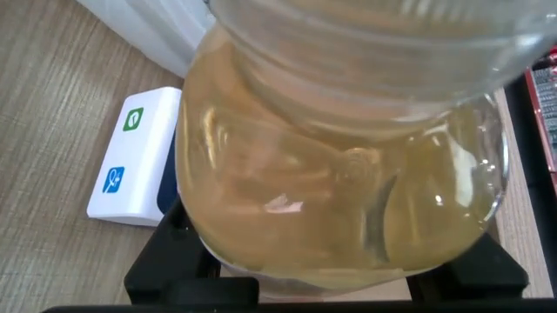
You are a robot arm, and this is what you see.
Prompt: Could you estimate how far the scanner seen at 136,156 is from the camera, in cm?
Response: 18 cm or so.

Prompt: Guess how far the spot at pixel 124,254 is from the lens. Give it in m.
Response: Roughly 0.21 m from the viewpoint.

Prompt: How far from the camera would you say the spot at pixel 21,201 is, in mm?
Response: It's 163 mm away.

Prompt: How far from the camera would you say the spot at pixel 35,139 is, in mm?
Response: Roughly 170 mm.

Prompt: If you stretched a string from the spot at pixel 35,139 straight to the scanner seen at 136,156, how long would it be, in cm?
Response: They're about 6 cm apart.

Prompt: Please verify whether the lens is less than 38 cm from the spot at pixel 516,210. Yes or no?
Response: Yes.

